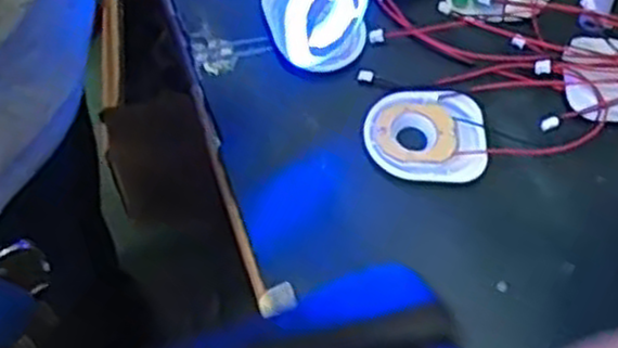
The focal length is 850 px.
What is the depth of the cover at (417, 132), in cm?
40.5
